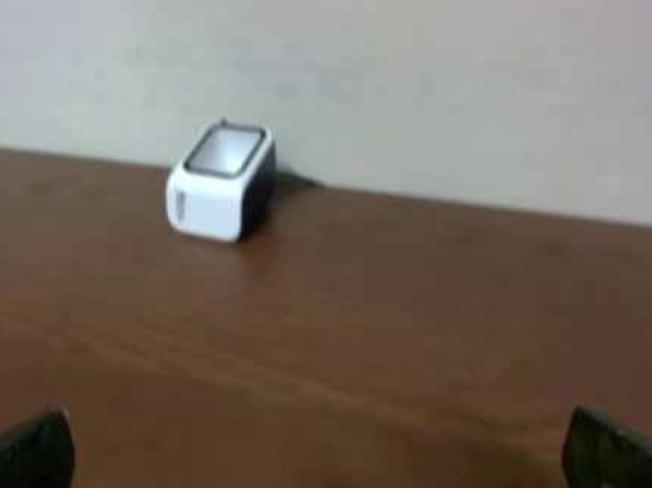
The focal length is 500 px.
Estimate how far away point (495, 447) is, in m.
0.313
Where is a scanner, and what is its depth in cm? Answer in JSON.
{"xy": [220, 182], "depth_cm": 50.5}
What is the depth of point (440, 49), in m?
0.530
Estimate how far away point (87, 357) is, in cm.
38.2
